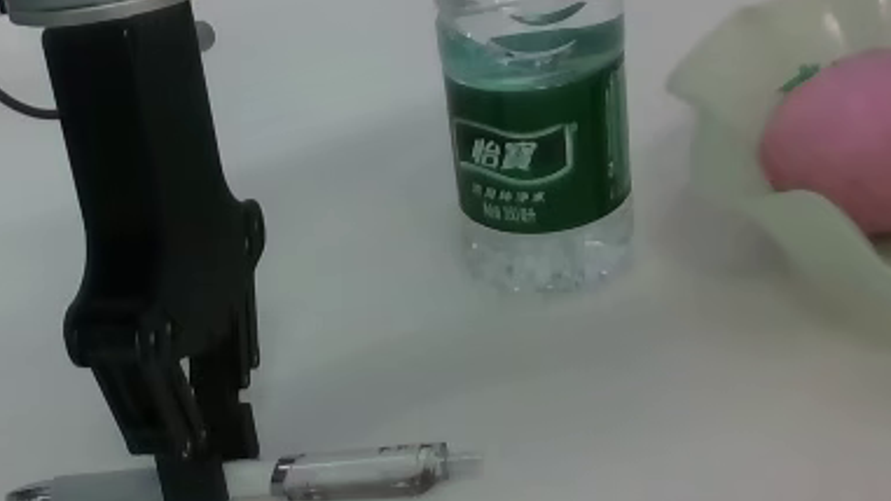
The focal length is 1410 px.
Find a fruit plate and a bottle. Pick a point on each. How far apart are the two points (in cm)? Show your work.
Fruit plate: pixel (733, 108), depth ≈ 49.6 cm
Bottle: pixel (534, 33), depth ≈ 43.6 cm
Offset across the image ≈ 8.2 cm
Depth offset = 49.6 − 43.6 = 6.0 cm
Straight-line distance = √(offset across the image² + depth offset²) = √(8.2² + 6.0²) = 10.2 cm
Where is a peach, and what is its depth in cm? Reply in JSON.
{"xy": [875, 141], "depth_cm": 45.2}
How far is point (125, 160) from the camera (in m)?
0.366
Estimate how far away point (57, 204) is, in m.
0.625
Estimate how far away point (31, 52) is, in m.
0.785
